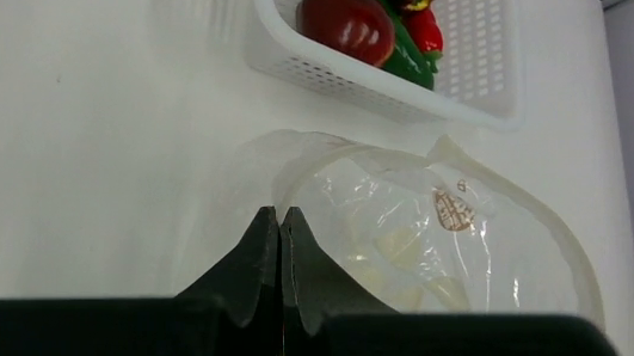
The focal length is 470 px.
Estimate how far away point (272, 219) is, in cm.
13.1
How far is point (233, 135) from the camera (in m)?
0.372
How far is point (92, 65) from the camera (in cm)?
32.9
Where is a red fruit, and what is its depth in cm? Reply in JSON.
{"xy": [338, 14], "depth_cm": 36.5}
